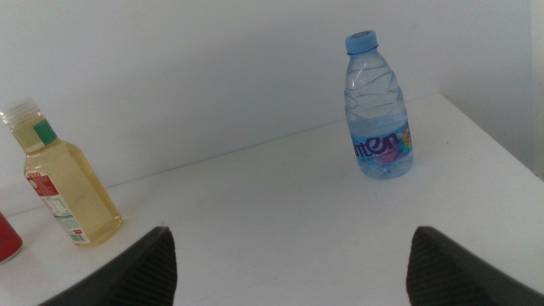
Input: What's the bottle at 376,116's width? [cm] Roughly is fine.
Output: 6 centimetres
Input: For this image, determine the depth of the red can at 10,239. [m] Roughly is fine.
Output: 0.57 metres
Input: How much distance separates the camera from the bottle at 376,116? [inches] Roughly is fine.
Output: 16 inches
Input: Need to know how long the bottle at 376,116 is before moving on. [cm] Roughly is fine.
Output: 16 centimetres
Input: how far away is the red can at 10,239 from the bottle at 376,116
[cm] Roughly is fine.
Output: 55 centimetres
